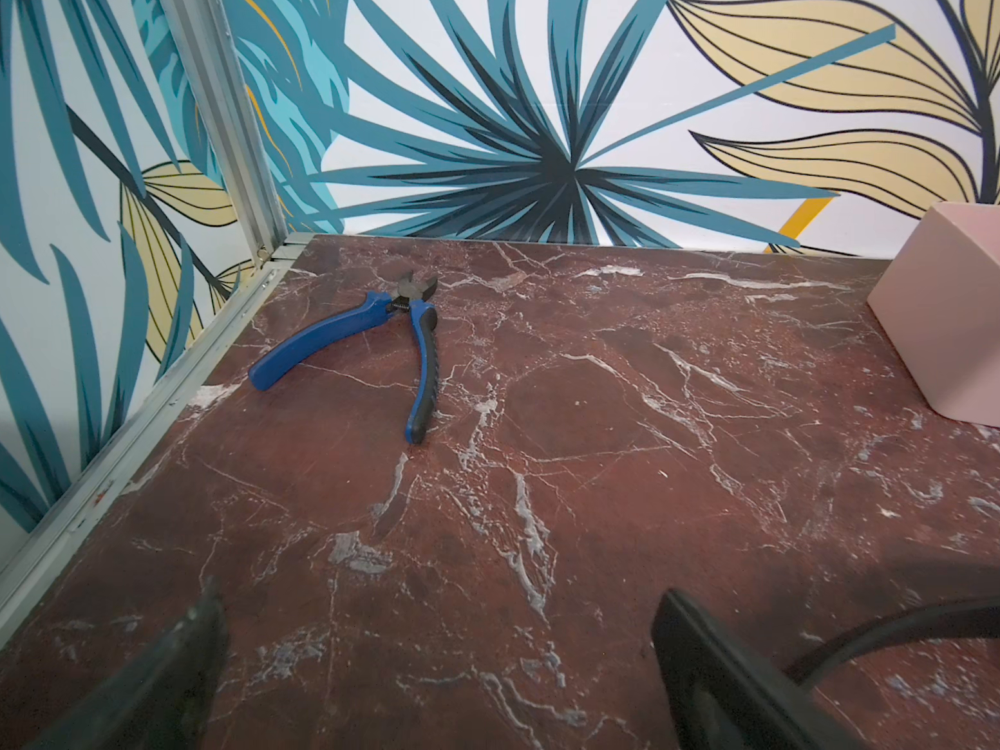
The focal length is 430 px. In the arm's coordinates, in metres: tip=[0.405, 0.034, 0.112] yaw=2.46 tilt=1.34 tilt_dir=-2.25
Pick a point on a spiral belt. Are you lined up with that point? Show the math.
Spiral belt: pixel (928, 618)
Going straight down, the gripper lands at: (444, 728)
Offset right in the image ~ 0.194 m
Offset up in the image ~ 0.030 m
Image right, in the arm's axes = (cos(yaw), sin(yaw)) = (cos(2.46), sin(2.46)) = (-0.777, 0.630)
Image up, in the arm's axes = (-sin(yaw), cos(yaw)) = (-0.630, -0.777)
Move = offset right * image right + offset up * image up = 0.194 * (-0.777, 0.630) + 0.030 * (-0.630, -0.777) = (-0.170, 0.099) m
New position = tip + move = (0.405, 0.034) + (-0.170, 0.099) = (0.235, 0.133) m
Length of the move = sqrt((-0.170)**2 + 0.099**2) = 0.197 m
Lined up (within 0.02 m)? 0.197 >= 0.02, so no
